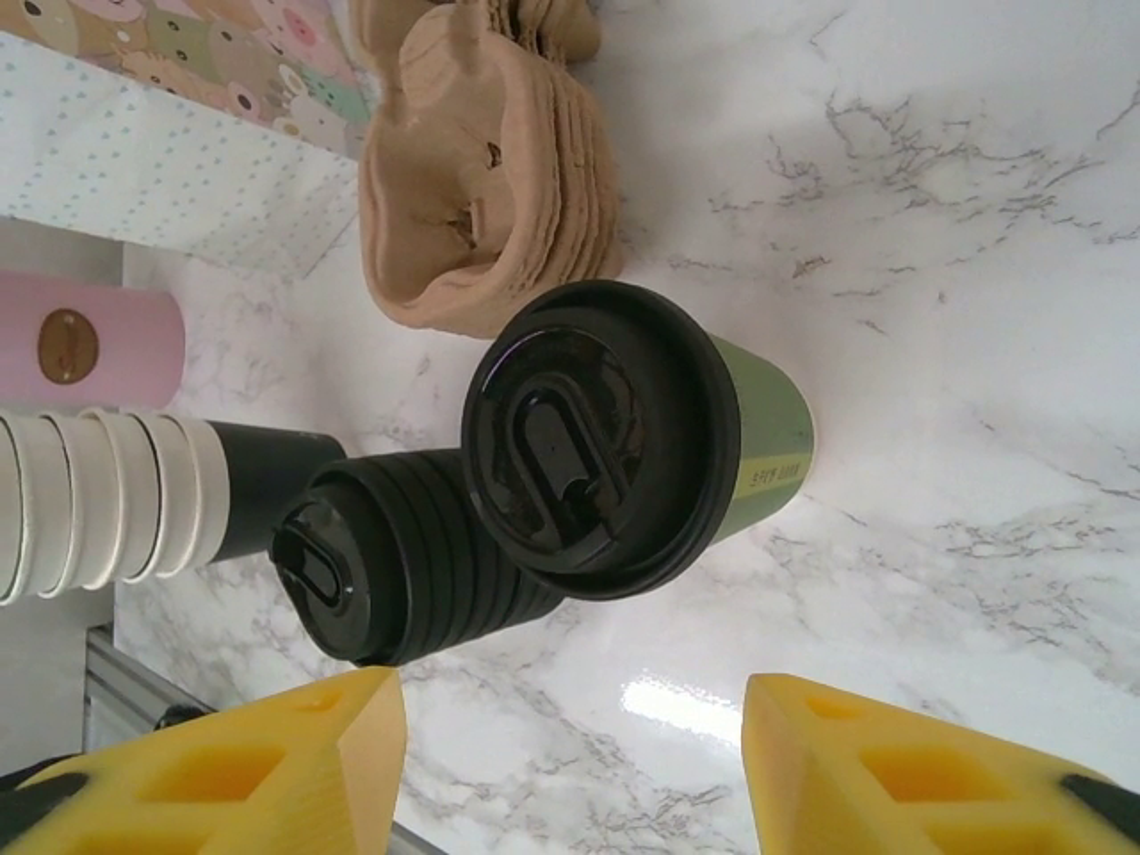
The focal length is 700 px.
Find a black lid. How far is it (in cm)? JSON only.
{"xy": [333, 553], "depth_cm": 27.4}
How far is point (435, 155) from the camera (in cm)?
31.2
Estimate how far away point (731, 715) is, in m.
0.286
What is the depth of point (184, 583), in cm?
59.8
